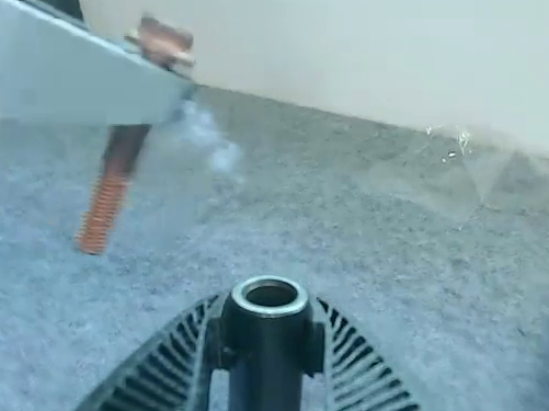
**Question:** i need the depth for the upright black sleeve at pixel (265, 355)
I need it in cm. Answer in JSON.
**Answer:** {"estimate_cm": 10.9}

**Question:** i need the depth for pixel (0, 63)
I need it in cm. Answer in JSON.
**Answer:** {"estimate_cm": 9.1}

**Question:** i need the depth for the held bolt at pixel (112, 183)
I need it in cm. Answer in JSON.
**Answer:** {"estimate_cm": 15.1}

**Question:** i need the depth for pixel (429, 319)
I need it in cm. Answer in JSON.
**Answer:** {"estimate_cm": 29.1}

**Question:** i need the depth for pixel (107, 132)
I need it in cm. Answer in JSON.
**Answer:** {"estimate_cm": 57.6}

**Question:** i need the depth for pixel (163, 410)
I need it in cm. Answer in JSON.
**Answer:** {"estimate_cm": 8.3}

